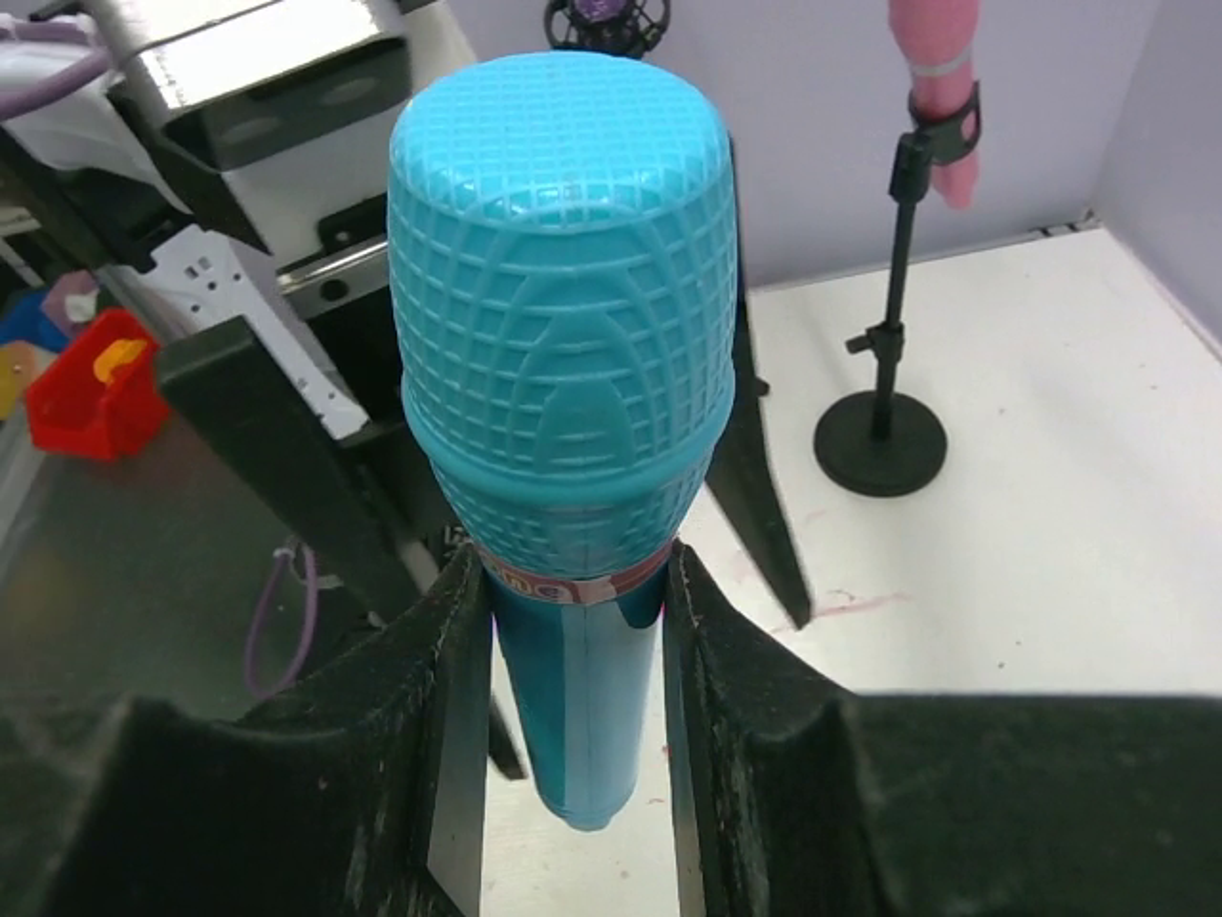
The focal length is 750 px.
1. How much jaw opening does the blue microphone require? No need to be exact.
It's about 4 cm across.
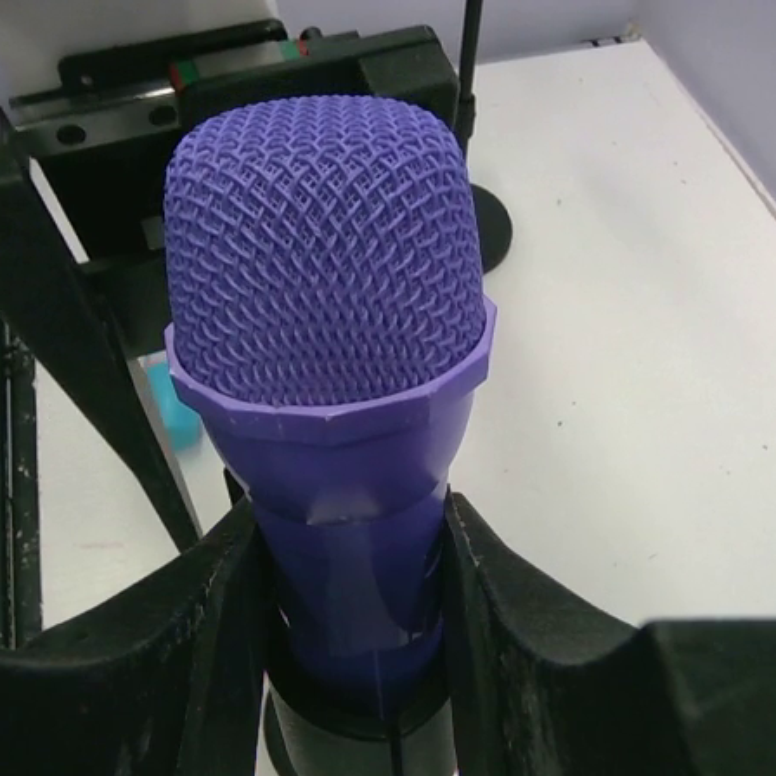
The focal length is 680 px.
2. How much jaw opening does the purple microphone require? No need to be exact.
It's about 4 cm across.
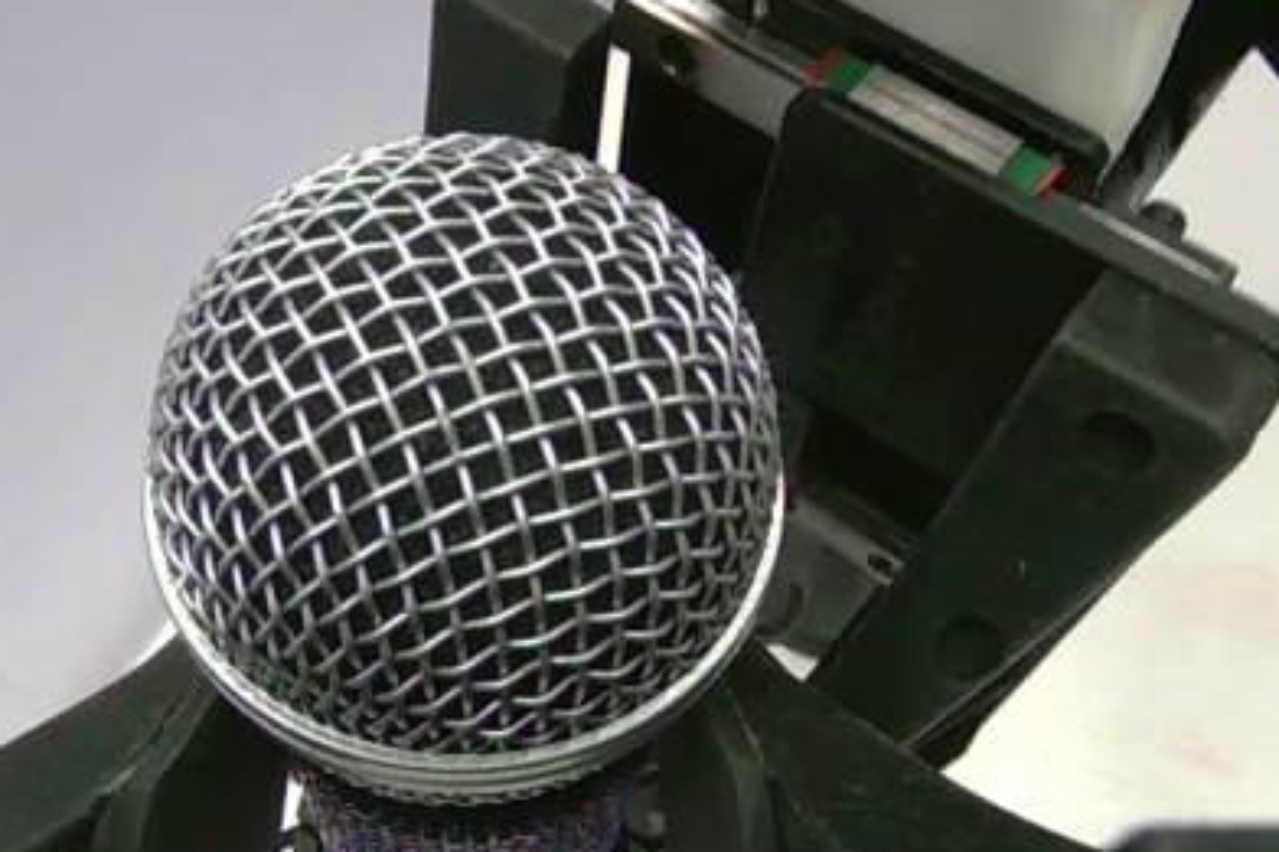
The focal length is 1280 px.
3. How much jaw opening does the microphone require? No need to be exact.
It's about 5 cm across.
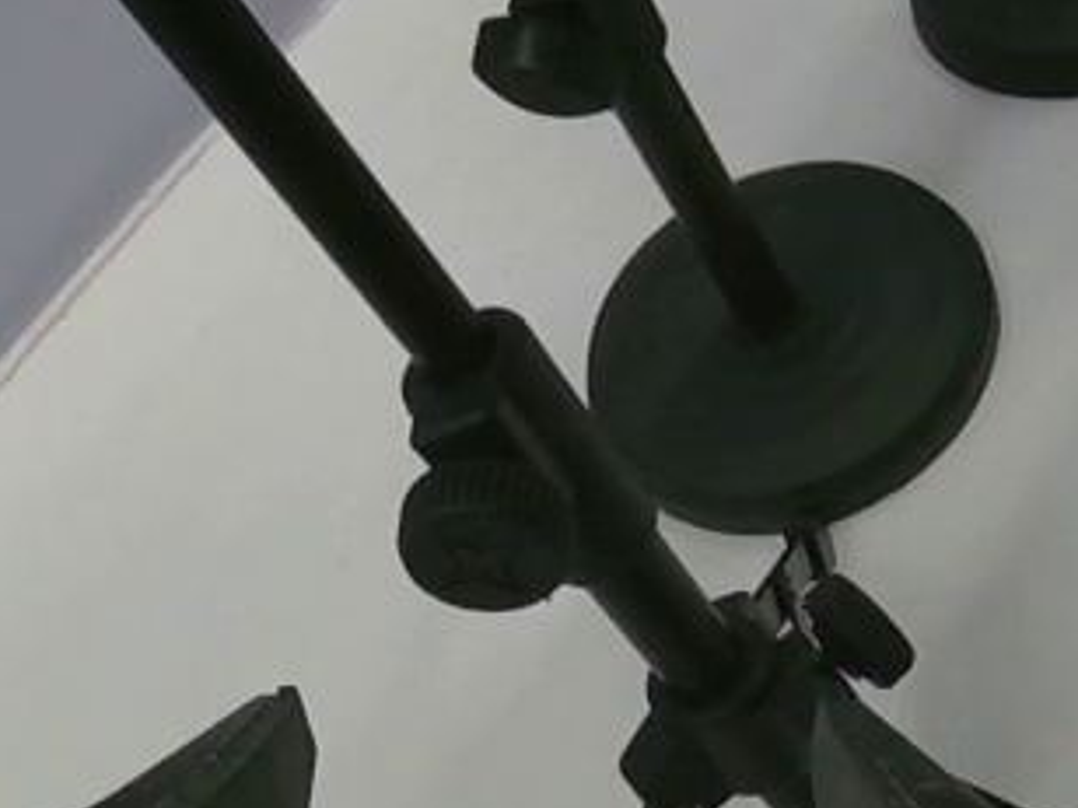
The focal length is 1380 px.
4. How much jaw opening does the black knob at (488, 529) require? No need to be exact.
It's about 2 cm across.
